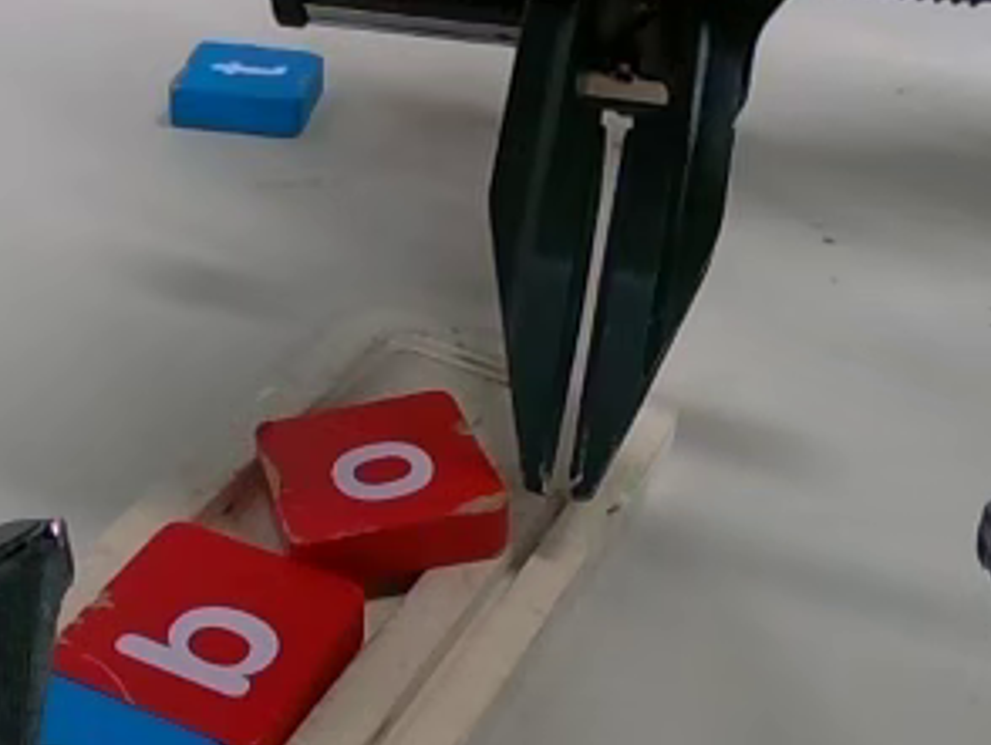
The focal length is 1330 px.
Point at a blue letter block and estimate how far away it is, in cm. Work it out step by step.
Pixel: (244, 85)
Opposite edges: (173, 82), (317, 96)
Size in pixels = sqrt((317 - 173)**2 + (96 - 82)**2) = 145 px
Physical size ~ 3.2 cm
Depth = focal length * physical size / size in pixels = 1330 * 3.2 / 145 = 29.4 cm
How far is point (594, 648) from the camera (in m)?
0.181
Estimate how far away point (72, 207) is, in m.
0.269
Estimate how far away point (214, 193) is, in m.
0.277
